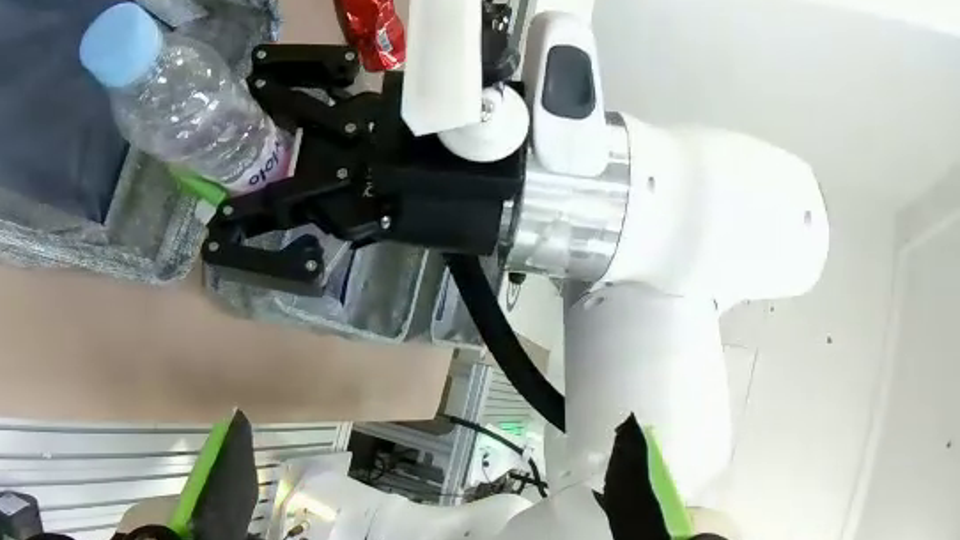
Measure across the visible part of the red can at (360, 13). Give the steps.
Physical size: about 5.4 cm
Edge pixels: (343, 18), (393, 6)
Size in pixels = sqrt((393 - 343)^2 + (18 - 6)^2) = 51 px
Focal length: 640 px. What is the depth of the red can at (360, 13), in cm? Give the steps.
Depth = focal length * physical size / size in pixels = 640 * 5.4 / 51 = 67.8 cm
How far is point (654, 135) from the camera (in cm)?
28.2
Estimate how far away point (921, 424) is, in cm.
220.6
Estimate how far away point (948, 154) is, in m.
2.064
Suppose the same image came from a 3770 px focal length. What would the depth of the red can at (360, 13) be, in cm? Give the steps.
Depth = focal length * physical size / size in pixels = 3770 * 5.4 / 51 = 399.2 cm
